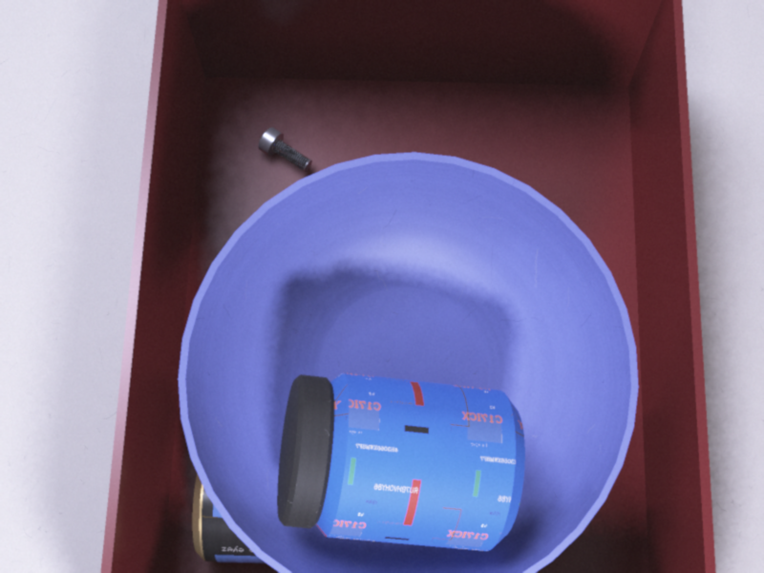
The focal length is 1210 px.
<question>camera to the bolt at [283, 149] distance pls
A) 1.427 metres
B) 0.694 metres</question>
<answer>B)</answer>
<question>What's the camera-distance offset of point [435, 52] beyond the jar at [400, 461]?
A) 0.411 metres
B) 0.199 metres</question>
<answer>B)</answer>
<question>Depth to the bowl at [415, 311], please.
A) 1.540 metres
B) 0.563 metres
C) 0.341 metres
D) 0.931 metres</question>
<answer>B)</answer>
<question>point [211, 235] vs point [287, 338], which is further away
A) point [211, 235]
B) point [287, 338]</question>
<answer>A)</answer>
